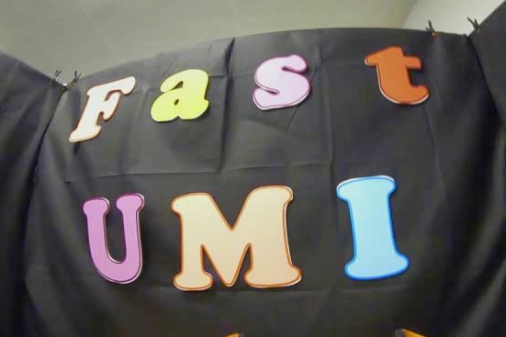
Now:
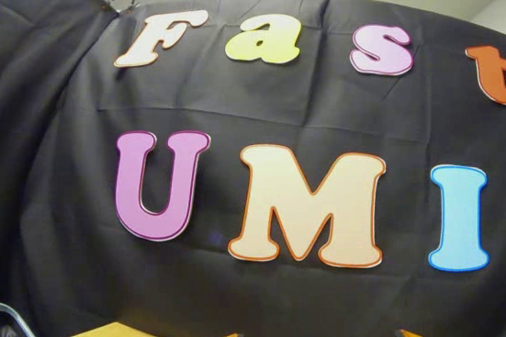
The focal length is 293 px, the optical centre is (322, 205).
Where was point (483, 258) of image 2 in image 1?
[402, 262]
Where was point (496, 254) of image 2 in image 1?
[417, 256]
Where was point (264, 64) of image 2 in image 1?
[182, 121]
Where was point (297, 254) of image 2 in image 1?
[228, 281]
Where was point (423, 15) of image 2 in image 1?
[323, 34]
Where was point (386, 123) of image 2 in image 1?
[289, 153]
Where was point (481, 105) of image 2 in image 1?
[386, 110]
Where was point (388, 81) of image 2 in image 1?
[289, 111]
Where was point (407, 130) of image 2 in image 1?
[310, 155]
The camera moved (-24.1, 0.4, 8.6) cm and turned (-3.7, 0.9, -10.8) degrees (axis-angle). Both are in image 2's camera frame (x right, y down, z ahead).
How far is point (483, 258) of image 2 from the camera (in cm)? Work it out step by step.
Same point in image 1: (402, 262)
Lens distortion: too large to triangulate
Estimated depth ≈ 67.5 cm
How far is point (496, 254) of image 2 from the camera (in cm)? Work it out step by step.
Same point in image 1: (417, 256)
Lens distortion: too large to triangulate
Estimated depth ≈ 67.7 cm
